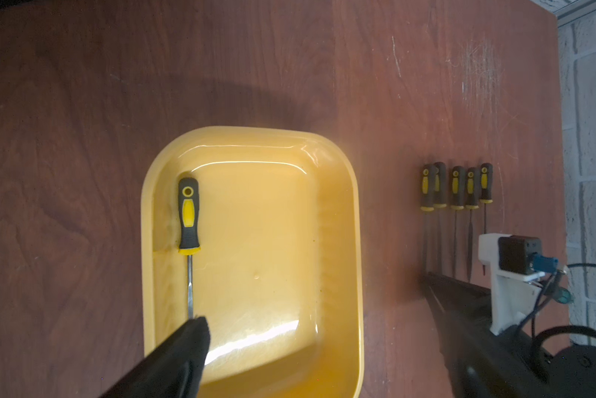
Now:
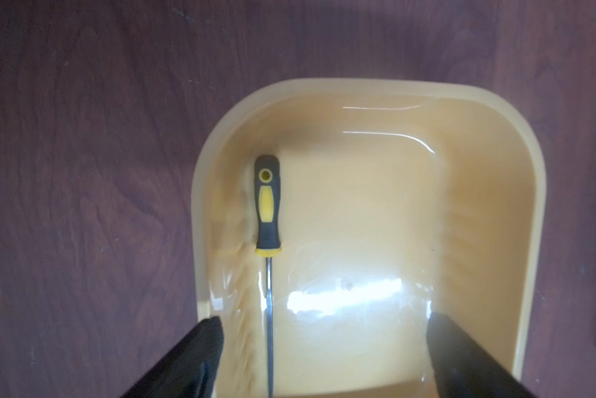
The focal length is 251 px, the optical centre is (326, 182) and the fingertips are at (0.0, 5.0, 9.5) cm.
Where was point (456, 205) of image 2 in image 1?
[324, 207]
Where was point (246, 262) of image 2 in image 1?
[170, 262]
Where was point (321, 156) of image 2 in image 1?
[229, 177]
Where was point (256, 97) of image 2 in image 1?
[183, 137]
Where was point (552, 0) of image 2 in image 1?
[363, 90]
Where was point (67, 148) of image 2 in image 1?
out of view
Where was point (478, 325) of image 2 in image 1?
[343, 287]
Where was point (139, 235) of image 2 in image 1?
[63, 251]
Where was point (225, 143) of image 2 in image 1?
[161, 169]
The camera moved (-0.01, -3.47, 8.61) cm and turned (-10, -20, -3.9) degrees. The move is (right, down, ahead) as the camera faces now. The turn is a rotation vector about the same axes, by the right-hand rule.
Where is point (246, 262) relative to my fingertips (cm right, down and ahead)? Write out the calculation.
Same point in image 1: (170, 262)
Lens distortion: small
With the camera's turn undone = (170, 262) rotated by (10, 20, 3.9) degrees = (274, 202)
Shift in y = 202 - 262 = -60 px
Pixels from centre = 202 - 182 = 20 px
Depth = (focal length × move down - pixels from centre × move ahead) / shift = (251 × (-3.47) - 20 × 8.61) / (-60) = (-870.97 - 172.2) / (-60) = -1043.17 / (-60) = 17.4 cm
Right of the camera ≈ -5.5 cm
Down from the camera ≈ 5.1 cm
Offset = (right, down, depth) - fingertips = (-5.5, 5.1, 17.4) - (0.0, 5.0, 9.5) = (-5.5, 0.1, 7.9) cm
Between the fingers? no
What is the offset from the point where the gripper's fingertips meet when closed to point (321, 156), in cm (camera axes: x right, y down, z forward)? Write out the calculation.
Same point in image 1: (229, 177)
Lens distortion: small
With the camera's turn undone = (229, 177) rotated by (10, 20, 3.9) degrees = (322, 131)
Shift in y = 131 - 156 = -25 px
Pixels from centre = 131 - 182 = -51 px
Depth = (focal length × move down - pixels from centre × move ahead) / shift = (251 × (-3.47) - (-51) × 8.61) / (-25) = (-870.97 - (-439.11)) / (-25) = -431.86 / (-25) = 17.3 cm
Right of the camera = (x - centre x) × depth / focal length = (321 - 326) × 17.3 / 251 = -0.3 cm
Down from the camera = (y - centre y) × depth / focal length = (156 - 182) × 17.3 / 251 = -1.8 cm
Offset = (right, down, depth) - fingertips = (-0.3, -1.8, 17.3) - (0.0, 5.0, 9.5) = (-0.3, -6.8, 7.8) cm
Between the fingers? no
